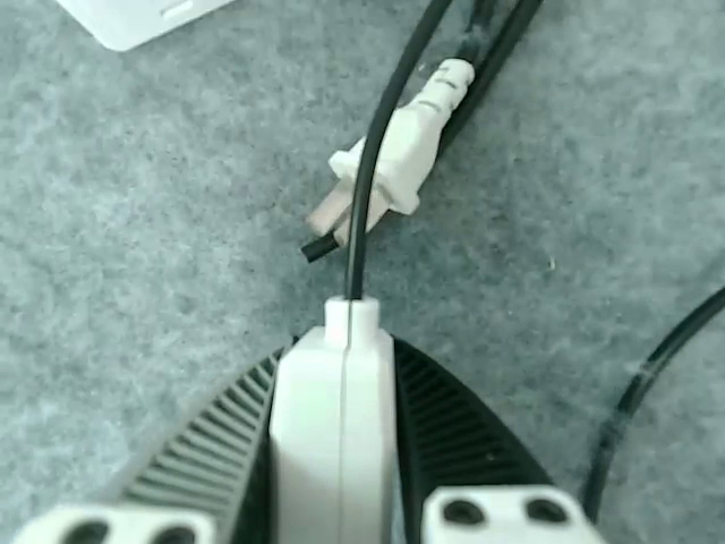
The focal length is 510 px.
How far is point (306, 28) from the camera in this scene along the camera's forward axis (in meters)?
0.12

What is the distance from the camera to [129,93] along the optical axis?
0.381 ft

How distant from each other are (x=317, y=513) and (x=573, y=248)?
81 mm

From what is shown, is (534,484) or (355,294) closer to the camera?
(534,484)

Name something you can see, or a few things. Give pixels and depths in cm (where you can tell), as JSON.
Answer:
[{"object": "thin black cord", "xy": [360, 217]}, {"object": "grey carpet-like mat", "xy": [137, 227], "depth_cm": 11.9}, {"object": "ribbed collar", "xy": [451, 79], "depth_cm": 11.0}]

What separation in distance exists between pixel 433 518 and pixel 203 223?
0.263 feet

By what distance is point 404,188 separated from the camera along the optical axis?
0.339 ft

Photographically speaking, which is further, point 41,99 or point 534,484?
point 41,99

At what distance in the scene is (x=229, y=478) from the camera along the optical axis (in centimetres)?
7.9

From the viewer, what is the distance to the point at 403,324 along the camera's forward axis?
0.398 ft

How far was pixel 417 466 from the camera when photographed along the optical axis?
0.08 meters

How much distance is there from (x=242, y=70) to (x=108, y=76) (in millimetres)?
30

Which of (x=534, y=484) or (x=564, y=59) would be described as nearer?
(x=534, y=484)

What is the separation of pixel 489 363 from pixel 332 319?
44 mm

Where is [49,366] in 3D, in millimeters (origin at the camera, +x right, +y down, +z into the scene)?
(-72, 24, 123)

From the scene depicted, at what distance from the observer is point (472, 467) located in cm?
8.3

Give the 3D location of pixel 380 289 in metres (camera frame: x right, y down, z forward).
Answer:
(0.007, 0.005, 0.121)

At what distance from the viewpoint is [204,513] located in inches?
2.86
